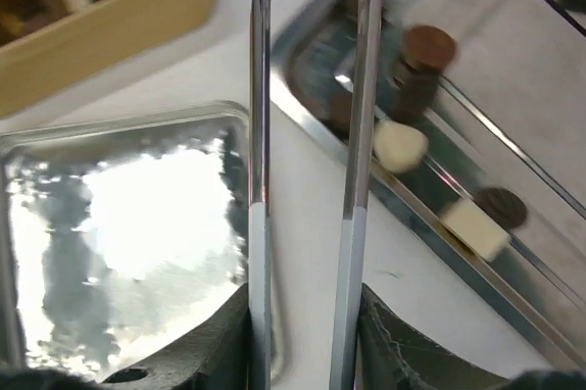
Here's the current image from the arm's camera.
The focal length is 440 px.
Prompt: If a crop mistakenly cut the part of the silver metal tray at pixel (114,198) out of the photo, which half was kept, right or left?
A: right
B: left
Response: A

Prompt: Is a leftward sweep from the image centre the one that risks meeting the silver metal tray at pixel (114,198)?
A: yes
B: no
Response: A

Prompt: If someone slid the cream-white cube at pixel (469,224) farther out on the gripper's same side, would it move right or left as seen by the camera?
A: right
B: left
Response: A

